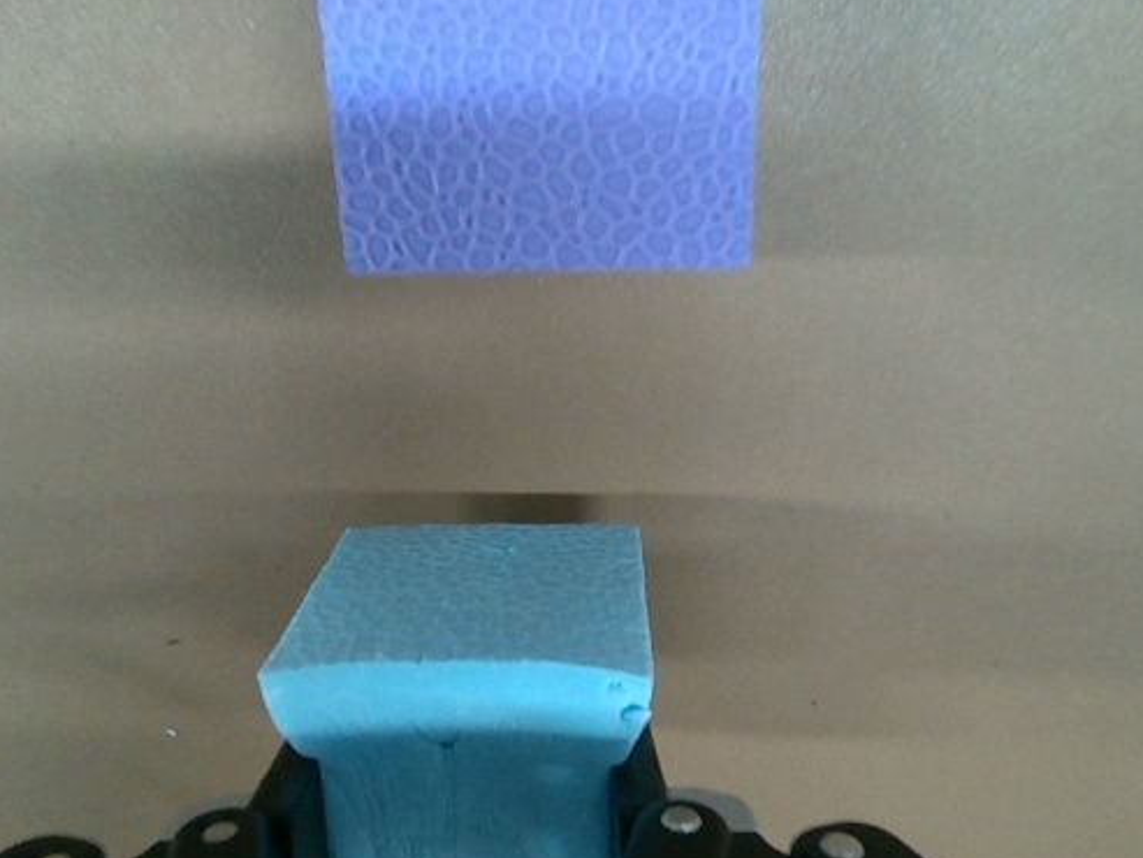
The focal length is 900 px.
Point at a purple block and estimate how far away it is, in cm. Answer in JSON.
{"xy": [541, 75], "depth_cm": 12.2}
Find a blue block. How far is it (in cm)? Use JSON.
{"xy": [462, 631], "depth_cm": 14.3}
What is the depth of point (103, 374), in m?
0.206
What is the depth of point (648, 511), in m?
0.203
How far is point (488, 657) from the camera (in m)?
0.136
